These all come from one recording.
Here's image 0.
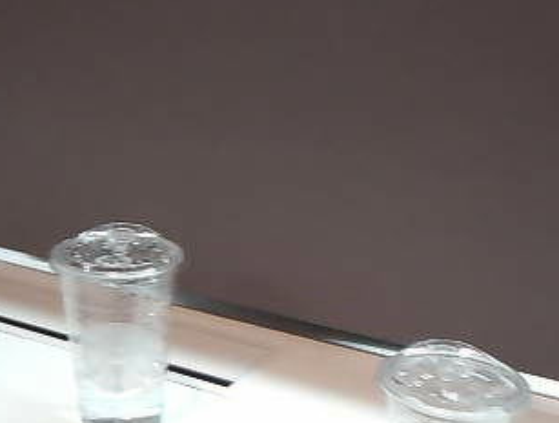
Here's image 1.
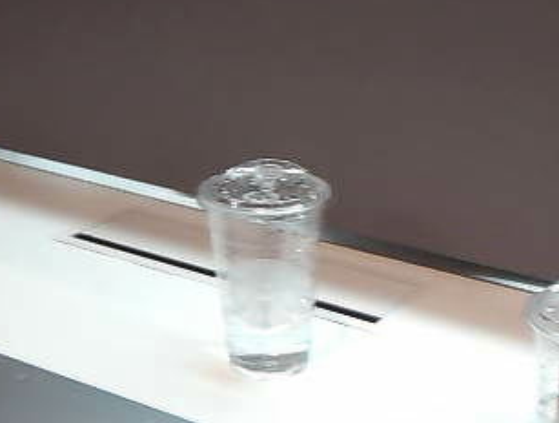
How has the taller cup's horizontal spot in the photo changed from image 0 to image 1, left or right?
right
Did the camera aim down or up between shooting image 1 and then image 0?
up
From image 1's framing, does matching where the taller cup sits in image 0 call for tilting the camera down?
no
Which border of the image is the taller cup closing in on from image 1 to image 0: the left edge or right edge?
left edge
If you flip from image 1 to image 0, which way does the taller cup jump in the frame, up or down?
down
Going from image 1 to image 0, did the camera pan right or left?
right
